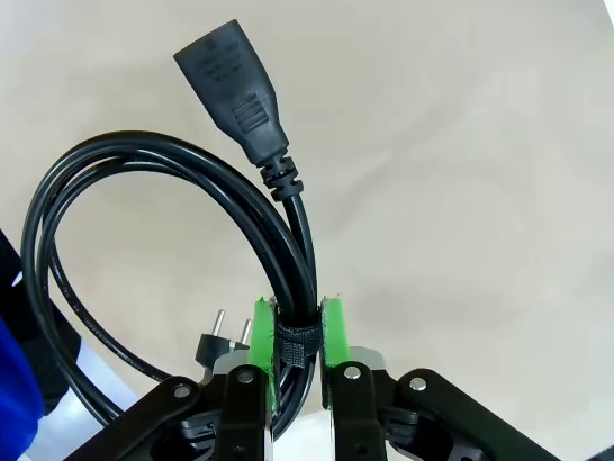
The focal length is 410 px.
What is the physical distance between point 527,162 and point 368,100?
14.0 cm

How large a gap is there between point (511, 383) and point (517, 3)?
1.244ft

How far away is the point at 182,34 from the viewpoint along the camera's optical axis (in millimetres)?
264

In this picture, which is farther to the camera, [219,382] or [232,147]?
[232,147]

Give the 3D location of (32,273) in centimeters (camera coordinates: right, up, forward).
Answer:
(-12.1, -2.0, 15.1)

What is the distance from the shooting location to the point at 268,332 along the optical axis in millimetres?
126

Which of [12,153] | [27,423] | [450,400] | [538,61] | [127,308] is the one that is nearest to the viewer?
[450,400]

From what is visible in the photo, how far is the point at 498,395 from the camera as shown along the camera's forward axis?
0.402 meters

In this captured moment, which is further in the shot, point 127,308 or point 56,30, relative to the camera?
point 127,308

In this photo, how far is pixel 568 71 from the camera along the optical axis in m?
0.258

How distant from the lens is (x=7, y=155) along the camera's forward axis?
0.307 metres

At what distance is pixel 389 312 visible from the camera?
356 millimetres

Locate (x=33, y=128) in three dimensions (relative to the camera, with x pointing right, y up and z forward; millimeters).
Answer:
(-243, 89, 296)

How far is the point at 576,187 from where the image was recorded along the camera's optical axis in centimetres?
29.7

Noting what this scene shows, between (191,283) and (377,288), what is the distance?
0.164m

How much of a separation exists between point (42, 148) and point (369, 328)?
34.0 cm

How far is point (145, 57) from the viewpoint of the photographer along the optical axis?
27.1 centimetres
